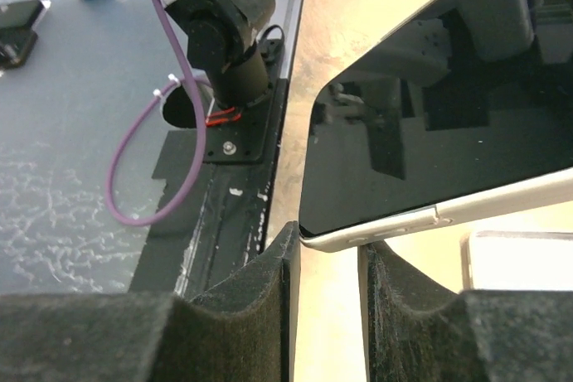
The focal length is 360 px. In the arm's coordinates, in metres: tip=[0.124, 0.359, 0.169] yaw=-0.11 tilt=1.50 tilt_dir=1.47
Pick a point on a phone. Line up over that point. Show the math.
Phone: at (458, 139)
Going straight down, the gripper lands at: (330, 229)
Gap right in the image ≈ 0.040 m
Gap up in the image ≈ -0.008 m (measured parallel to the ground, though from here the point appears above the landing spot)
Image right, in the arm's axes = (cos(yaw), sin(yaw)) = (cos(-0.11), sin(-0.11)) = (0.994, -0.110)
Image up, in the arm's axes = (-sin(yaw), cos(yaw)) = (0.110, 0.994)
Move = gap right × image right + gap up × image up = 0.040 × (0.994, -0.110) + (-0.008) × (0.110, 0.994) = (0.039, -0.012) m
New position = tip + move = (0.124, 0.359) + (0.039, -0.012) = (0.163, 0.347) m
Distance to move = √(0.039² + (-0.012)²) = 0.041 m
Lined up to begin with (within 0.02 m)? 0.041 ≥ 0.02, so no
